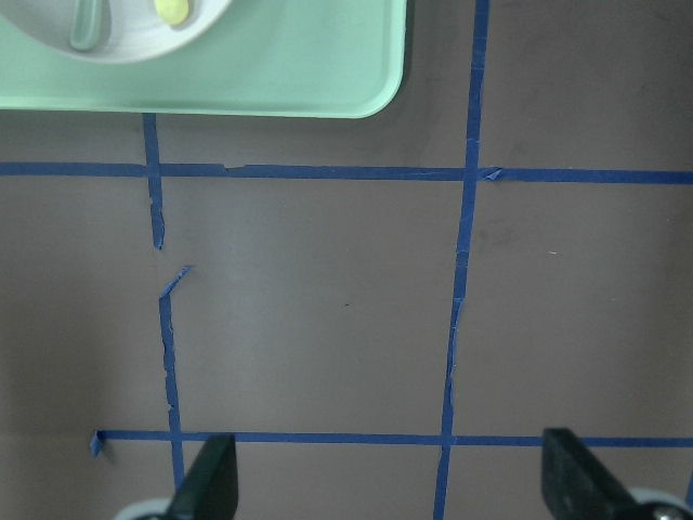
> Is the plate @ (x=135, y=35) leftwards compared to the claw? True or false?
True
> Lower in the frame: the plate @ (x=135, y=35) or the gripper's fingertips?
The gripper's fingertips
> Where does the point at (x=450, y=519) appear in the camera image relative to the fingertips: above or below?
Below
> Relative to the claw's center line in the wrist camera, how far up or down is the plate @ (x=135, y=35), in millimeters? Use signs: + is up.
+196
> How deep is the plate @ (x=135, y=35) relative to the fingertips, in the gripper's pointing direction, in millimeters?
213
